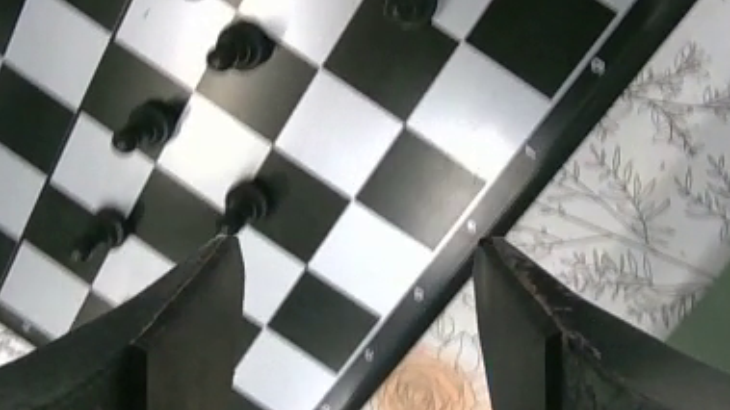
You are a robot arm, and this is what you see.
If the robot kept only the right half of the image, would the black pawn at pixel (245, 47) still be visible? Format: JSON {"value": "no"}
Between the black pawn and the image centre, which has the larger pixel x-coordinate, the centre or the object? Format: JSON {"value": "the centre"}
